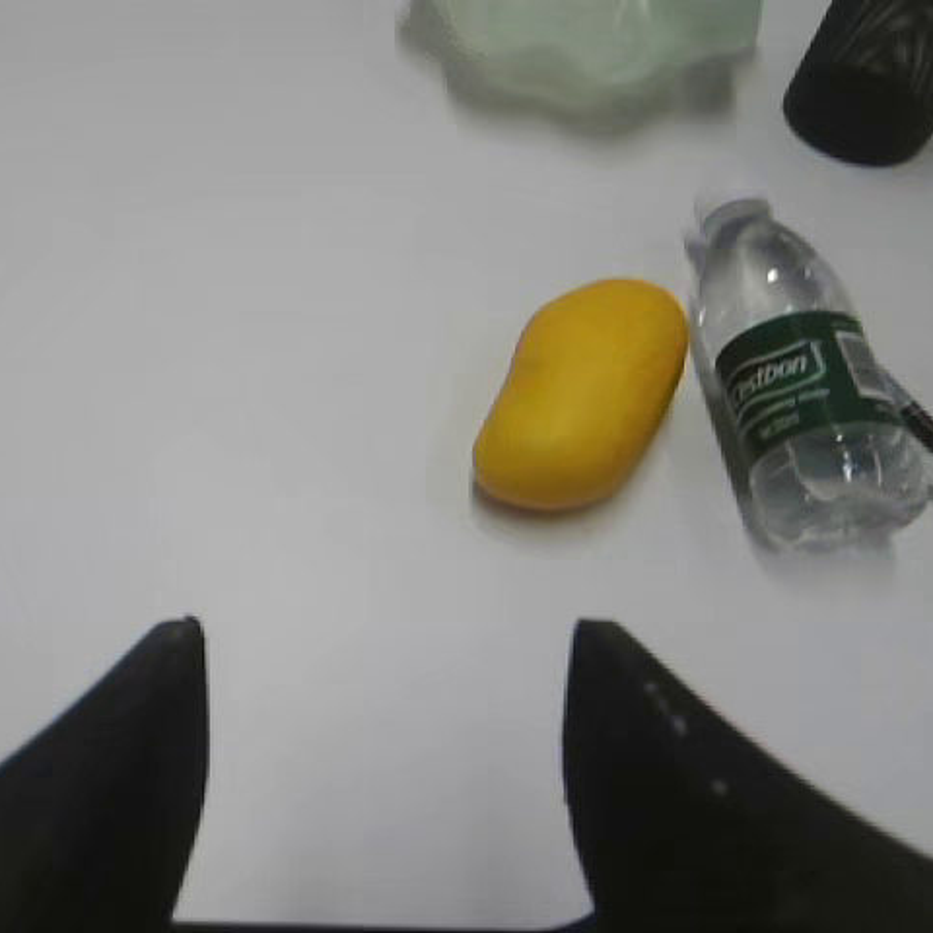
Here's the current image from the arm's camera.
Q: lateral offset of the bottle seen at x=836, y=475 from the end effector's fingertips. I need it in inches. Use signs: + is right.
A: +6.5
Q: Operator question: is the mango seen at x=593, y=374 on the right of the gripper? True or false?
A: true
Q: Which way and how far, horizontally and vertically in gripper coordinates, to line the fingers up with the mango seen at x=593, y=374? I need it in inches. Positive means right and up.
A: (+3.3, -1.4)
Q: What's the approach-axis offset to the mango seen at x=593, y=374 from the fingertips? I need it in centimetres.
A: 24.9
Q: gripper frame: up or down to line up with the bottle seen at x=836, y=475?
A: down
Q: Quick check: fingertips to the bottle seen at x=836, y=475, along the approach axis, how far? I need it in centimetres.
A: 22.0
